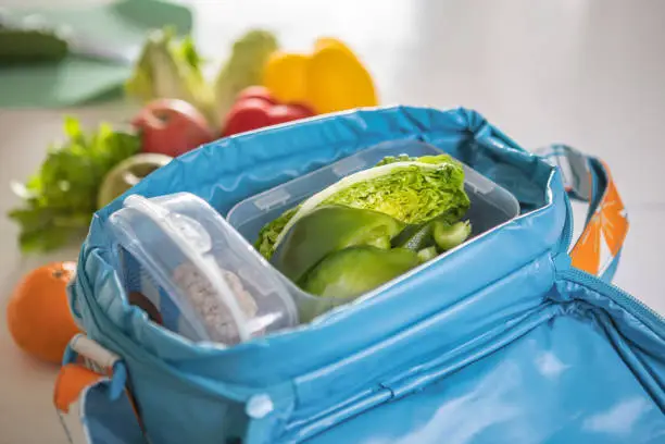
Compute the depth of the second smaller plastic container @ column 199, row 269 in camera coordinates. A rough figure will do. About 26 inches
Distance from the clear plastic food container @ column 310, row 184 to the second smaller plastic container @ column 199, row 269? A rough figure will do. About 7 inches
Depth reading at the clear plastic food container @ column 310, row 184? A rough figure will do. About 33 inches
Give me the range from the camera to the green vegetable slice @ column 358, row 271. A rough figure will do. About 28 inches
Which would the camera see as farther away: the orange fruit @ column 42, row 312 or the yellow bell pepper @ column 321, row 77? The yellow bell pepper
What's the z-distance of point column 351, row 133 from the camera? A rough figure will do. About 34 inches
